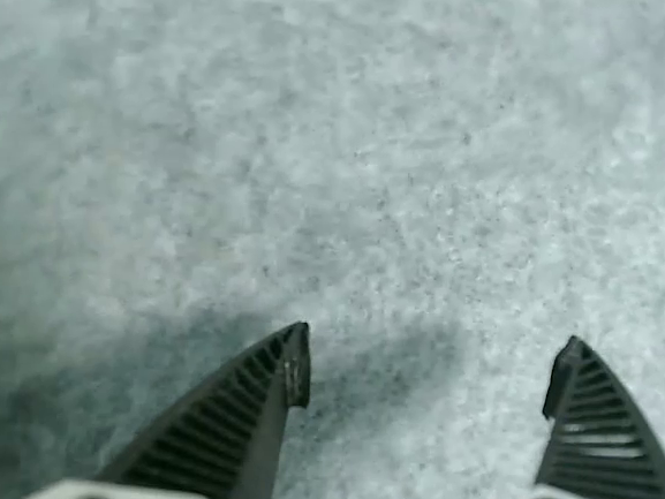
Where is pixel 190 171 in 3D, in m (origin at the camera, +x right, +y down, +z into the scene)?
(-0.041, -0.023, 0.152)

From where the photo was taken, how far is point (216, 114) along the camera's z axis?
15.6 cm

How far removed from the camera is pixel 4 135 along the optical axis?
0.494 feet

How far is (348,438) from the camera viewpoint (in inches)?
5.49

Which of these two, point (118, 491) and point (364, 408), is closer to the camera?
point (118, 491)

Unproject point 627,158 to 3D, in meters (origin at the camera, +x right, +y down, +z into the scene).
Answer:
(0.093, -0.029, 0.162)

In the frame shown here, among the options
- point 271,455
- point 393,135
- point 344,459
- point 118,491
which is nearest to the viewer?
point 118,491

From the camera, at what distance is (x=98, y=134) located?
0.152 m

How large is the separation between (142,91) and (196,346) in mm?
77

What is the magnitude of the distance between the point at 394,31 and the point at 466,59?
2.5cm

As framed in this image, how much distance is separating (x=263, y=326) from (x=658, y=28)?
0.165 meters

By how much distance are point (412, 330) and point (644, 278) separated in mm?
73

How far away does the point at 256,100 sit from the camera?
15.8 centimetres

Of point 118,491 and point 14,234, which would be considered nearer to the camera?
point 118,491

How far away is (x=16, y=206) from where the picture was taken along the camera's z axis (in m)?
0.147

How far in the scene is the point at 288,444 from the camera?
138 mm

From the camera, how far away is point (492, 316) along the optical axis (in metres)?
0.149

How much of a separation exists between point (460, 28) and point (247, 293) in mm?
109

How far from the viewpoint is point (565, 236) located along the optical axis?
0.156 meters

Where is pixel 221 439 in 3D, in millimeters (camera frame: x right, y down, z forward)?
(-19, 33, 90)

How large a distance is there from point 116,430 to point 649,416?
0.146 m

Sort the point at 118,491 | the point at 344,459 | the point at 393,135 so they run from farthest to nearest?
the point at 393,135 → the point at 344,459 → the point at 118,491

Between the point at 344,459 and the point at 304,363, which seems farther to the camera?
the point at 344,459
